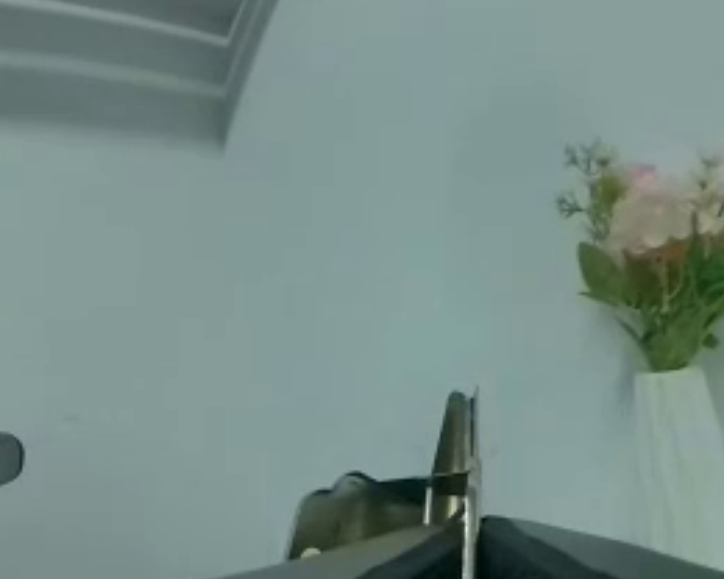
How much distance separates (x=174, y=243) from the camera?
1.06 m

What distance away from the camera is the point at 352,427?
0.69 metres

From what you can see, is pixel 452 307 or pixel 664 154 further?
pixel 452 307

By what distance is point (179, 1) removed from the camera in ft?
3.54

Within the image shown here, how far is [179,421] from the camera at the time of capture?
0.98 m

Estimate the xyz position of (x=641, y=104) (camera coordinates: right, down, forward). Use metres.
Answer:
(0.252, -0.183, 0.321)

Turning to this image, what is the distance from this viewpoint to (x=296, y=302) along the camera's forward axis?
82.2cm

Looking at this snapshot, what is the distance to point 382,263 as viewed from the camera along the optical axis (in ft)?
2.03

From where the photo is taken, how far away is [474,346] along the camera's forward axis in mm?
487

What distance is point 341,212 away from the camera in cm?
70.2

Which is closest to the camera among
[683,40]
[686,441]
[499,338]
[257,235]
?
[686,441]

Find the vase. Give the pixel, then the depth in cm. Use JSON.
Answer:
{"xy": [678, 455], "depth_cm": 20.1}

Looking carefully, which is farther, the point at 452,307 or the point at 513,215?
the point at 452,307

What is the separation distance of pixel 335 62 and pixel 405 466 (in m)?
0.69

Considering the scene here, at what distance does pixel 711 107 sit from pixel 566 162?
153 mm

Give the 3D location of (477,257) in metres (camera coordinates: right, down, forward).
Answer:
(0.134, -0.039, 0.483)

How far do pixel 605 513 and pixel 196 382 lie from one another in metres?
0.93

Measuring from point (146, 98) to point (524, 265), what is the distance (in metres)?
1.09

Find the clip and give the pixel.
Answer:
(463, 460)
